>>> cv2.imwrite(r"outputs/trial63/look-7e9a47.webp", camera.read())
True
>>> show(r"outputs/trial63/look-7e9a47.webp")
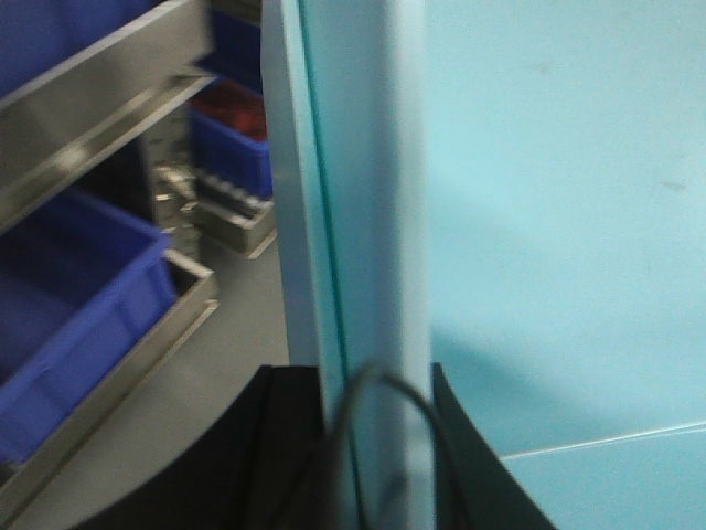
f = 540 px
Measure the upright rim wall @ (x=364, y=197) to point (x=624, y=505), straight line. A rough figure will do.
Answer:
206 mm
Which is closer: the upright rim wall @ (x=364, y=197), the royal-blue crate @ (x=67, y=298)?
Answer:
the upright rim wall
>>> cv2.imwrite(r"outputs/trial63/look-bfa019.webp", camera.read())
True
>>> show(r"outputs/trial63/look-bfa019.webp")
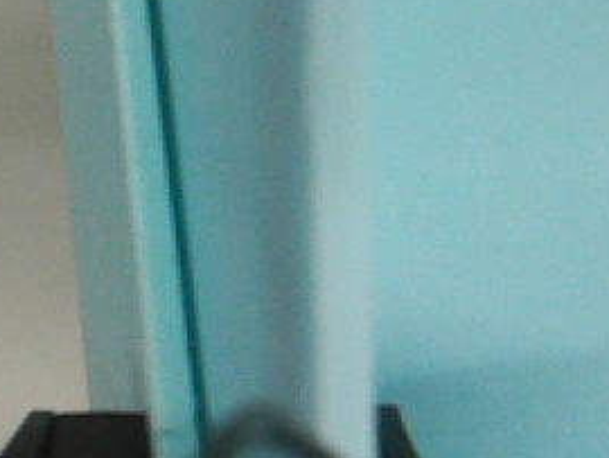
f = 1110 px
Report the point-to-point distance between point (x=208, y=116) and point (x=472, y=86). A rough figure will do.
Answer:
88 mm
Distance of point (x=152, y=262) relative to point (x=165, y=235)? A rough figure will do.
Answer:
3 mm
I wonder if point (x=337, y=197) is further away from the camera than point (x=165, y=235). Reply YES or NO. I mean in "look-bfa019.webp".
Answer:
NO
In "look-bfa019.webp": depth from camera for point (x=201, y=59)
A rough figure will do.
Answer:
87 mm
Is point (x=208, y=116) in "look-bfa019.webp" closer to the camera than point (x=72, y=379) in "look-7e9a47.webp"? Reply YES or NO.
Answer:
YES
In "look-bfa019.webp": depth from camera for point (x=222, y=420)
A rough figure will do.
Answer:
90 mm
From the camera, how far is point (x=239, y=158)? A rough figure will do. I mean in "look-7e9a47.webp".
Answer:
1024 mm
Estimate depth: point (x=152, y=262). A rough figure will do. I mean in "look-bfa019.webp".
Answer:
97 mm
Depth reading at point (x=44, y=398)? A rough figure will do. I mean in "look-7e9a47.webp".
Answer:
773 mm
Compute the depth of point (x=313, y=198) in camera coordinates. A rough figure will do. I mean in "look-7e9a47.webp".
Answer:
102 mm
